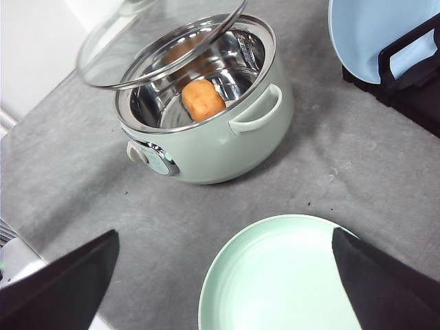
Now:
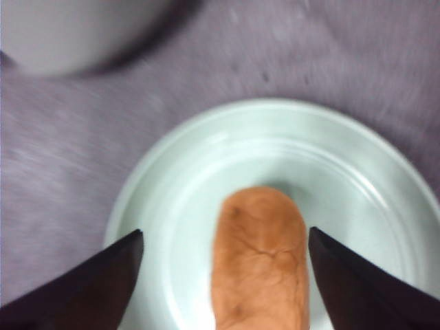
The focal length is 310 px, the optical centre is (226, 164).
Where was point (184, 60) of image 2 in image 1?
[263, 185]
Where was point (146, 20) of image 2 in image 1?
[249, 163]
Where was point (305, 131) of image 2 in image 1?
[327, 234]
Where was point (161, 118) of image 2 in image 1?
[245, 214]
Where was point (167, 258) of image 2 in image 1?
[237, 294]
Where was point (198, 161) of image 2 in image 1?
[264, 240]
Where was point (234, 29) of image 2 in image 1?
[294, 174]
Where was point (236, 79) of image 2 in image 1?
[291, 200]
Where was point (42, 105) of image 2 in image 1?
[175, 194]
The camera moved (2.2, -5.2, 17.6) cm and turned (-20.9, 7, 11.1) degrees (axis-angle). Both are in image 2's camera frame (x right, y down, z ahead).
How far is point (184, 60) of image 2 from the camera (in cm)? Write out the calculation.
Match in image 1: (263, 185)
Lens distortion: small
Without the rotation = (263, 185) rotated by (20.9, -7, -11.1) degrees = (218, 66)
Disparity in x = 218 - 184 = 34 px
Pixels from centre = 218 - 226 = -8 px
Depth = (focal length * move right - pixels from centre * move ahead) / disparity = (310 * 2.2 - (-8) * 17.6) / 34 = (682 - (-140.8)) / 34 = 822.8 / 34 = 24.2 cm
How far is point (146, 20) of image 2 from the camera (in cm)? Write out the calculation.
Match in image 1: (249, 163)
Lens distortion: small
Without the rotation = (249, 163) rotated by (20.9, -7, -11.1) degrees = (199, 44)
Disparity in x = 199 - 146 = 53 px
Pixels from centre = 199 - 226 = -27 px
Depth = (focal length * move right - pixels from centre * move ahead) / disparity = (310 * 2.2 - (-27) * 17.6) / 53 = (682 - (-475.2)) / 53 = 1157.2 / 53 = 21.8 cm
